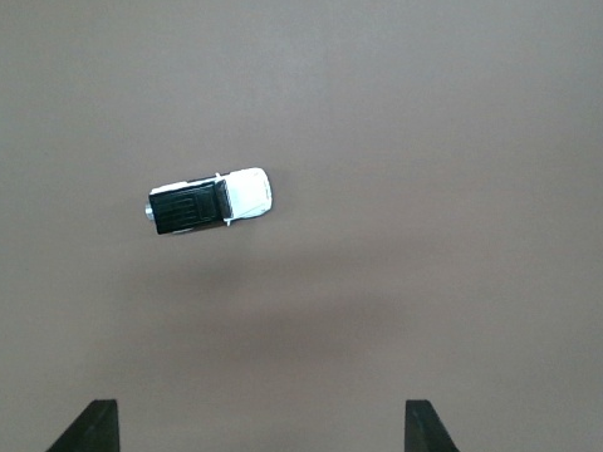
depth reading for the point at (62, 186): 0.54 m
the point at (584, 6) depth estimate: 0.52 m
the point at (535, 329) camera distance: 0.58 m
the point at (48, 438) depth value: 0.59 m
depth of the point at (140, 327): 0.57 m
